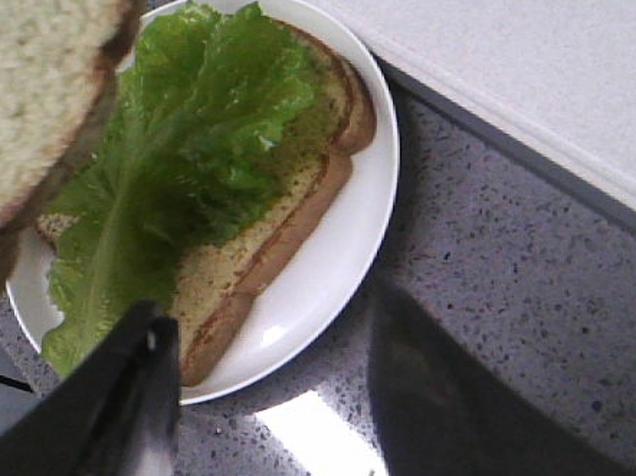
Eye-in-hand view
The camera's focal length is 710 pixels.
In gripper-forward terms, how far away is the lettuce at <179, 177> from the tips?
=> approximately 0.157 metres
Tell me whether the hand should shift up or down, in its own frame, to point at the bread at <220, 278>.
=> down
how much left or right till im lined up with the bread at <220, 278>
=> left 0.017 metres
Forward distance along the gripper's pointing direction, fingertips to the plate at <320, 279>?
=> approximately 0.134 metres
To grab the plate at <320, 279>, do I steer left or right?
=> right
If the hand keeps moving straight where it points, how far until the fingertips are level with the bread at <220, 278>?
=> approximately 0.136 metres
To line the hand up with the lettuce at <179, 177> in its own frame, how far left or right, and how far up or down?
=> left 0.034 metres and down 0.034 metres
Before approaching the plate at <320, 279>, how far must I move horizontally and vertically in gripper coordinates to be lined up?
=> right 0.020 metres and down 0.066 metres
